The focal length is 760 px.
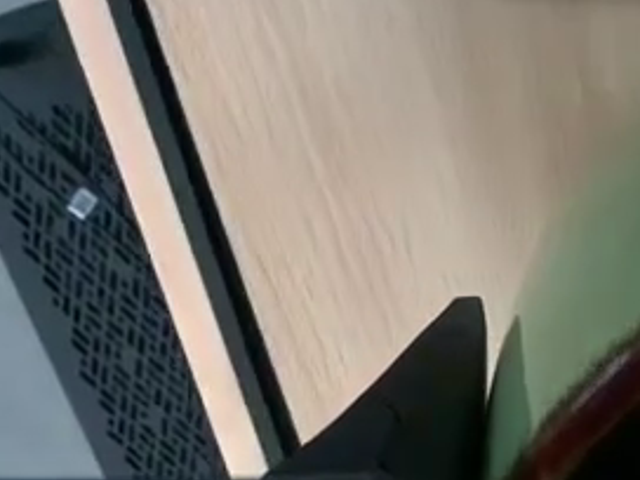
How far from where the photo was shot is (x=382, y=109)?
0.178 meters

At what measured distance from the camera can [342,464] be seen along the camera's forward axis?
0.204 ft

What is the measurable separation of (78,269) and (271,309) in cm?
43.4

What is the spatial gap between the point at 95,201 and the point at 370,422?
53.7cm

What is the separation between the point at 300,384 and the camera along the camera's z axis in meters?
0.211

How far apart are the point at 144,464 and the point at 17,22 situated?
1.155 ft

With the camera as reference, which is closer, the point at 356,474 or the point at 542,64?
the point at 356,474

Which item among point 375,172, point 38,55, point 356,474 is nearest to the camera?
point 356,474

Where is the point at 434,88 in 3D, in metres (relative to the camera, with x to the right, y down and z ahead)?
(0.026, -0.035, 0.172)

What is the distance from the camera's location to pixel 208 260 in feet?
0.744

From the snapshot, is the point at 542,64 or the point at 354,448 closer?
the point at 354,448

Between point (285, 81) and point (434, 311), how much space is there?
67 mm

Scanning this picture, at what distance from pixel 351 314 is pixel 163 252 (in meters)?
0.069

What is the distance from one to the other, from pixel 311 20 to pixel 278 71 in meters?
0.015

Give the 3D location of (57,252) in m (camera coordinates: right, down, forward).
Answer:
(-0.192, 0.009, 0.607)

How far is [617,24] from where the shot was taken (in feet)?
0.502

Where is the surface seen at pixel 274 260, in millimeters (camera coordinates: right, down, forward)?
(-11, 5, 200)

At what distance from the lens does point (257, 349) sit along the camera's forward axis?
0.221 metres

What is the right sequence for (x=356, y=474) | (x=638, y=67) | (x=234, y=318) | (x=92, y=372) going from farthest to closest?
(x=92, y=372)
(x=234, y=318)
(x=638, y=67)
(x=356, y=474)

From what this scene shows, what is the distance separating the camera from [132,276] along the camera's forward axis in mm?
596

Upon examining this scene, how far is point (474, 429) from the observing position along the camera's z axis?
7.3 cm

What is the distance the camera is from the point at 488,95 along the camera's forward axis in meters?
0.168

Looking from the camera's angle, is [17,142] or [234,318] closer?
[234,318]
